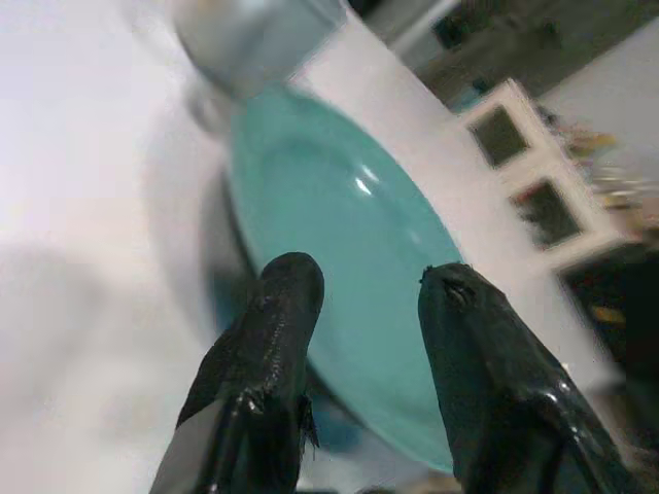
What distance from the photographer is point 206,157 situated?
0.22 metres

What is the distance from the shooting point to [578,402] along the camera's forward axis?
62 mm

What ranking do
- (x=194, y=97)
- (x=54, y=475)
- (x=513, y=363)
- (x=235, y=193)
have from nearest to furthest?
1. (x=513, y=363)
2. (x=54, y=475)
3. (x=235, y=193)
4. (x=194, y=97)

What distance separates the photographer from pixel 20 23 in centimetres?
18.4

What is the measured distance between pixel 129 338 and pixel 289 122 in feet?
0.50

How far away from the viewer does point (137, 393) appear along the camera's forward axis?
133 millimetres

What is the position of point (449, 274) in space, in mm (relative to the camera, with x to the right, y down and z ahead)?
(24, 5, 87)

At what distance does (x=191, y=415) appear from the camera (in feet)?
0.20

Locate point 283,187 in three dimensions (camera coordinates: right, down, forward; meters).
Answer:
(-0.027, -0.034, 0.237)

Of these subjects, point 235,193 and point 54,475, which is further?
point 235,193

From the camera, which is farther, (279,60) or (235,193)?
(279,60)

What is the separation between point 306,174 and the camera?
0.26m

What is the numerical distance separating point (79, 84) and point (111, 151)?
0.04m

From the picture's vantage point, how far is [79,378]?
0.405ft

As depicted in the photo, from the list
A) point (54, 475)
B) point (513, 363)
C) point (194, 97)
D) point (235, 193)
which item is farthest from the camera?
point (194, 97)

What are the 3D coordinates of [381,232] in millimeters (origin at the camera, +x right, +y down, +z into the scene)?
(34, -11, 295)

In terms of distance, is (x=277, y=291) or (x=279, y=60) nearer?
(x=277, y=291)

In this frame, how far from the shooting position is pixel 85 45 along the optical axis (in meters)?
0.20

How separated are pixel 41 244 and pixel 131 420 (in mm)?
65

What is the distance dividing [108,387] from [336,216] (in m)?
0.17

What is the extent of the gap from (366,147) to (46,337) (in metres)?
0.23

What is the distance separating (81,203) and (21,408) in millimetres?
76

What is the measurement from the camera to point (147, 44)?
238mm
